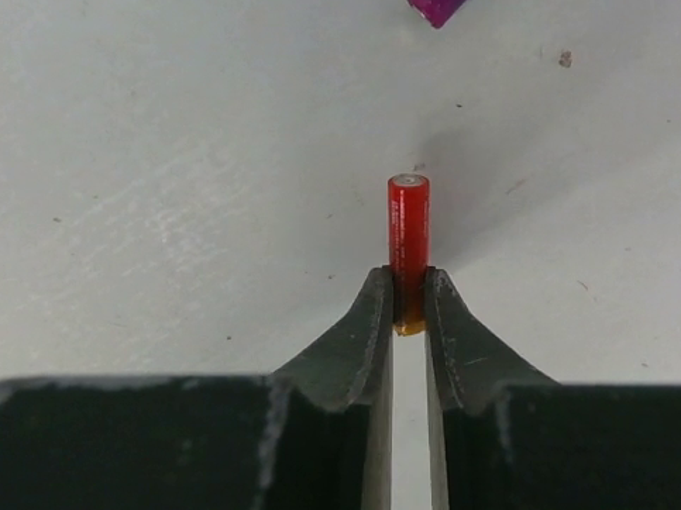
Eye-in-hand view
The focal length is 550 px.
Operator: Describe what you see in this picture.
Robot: A dark two-fingered gripper holds a red cylinder that looks like a battery above a pale, speckled surface, with part of a shiny purple object at the top edge.
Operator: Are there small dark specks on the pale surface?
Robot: Yes, small dark specks are scattered across the surface.
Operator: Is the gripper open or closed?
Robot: Closed around an object
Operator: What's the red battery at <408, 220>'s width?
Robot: 0.4 inches
